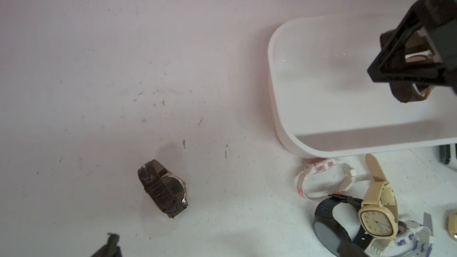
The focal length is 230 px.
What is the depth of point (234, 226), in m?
0.27
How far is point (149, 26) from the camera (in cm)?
35.2
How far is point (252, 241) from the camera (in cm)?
26.6
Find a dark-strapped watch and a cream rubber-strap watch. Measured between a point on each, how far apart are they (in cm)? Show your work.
Dark-strapped watch: at (331, 232), depth ~ 23.1 cm
Cream rubber-strap watch: at (379, 211), depth ~ 23.8 cm
Offset in the image plane ~ 5.5 cm
Depth offset = 23.8 - 23.1 = 0.7 cm
Straight-line distance = sqrt(offset in the image plane**2 + depth offset**2) = sqrt(5.5**2 + 0.7**2) = 5.5 cm
